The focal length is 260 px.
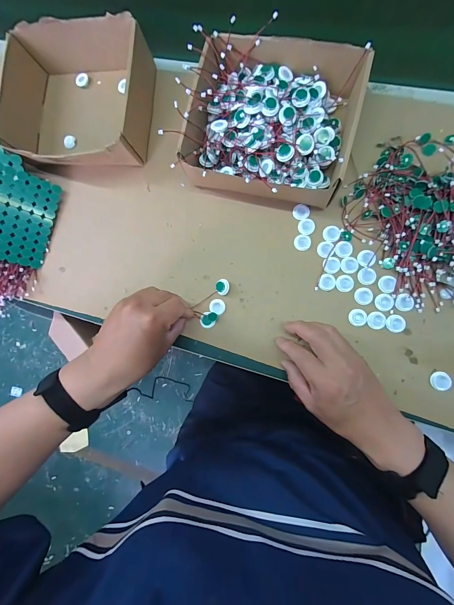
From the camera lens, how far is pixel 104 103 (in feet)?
1.47

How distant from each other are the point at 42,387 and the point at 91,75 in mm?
502

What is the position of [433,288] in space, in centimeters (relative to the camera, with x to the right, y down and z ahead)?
(26.7, -1.8, 34.1)

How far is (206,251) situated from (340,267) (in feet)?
0.63

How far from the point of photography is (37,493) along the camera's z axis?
3.705ft

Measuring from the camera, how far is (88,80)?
445 millimetres

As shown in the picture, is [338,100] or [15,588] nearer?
[15,588]

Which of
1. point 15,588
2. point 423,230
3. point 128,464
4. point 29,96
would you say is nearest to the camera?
point 15,588

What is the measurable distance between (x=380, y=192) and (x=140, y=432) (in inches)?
46.90

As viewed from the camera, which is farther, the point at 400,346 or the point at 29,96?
the point at 29,96

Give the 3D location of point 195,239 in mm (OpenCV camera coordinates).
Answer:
(-47, -95, 398)

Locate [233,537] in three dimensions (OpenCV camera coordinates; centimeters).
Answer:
(0.6, 21.5, 24.1)

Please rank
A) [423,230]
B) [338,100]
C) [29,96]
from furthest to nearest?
[29,96] > [338,100] > [423,230]

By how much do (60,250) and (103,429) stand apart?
98.9cm

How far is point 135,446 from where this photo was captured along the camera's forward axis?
1.12 metres

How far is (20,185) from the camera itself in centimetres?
40.5

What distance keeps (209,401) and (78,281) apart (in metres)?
0.32

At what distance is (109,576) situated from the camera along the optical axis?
233 millimetres

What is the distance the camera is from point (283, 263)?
378 millimetres

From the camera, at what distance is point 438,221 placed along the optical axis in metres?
0.33

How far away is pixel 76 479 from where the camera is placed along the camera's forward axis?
114.2cm

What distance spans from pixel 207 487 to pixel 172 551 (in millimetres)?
74

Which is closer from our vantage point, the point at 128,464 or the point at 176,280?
the point at 176,280
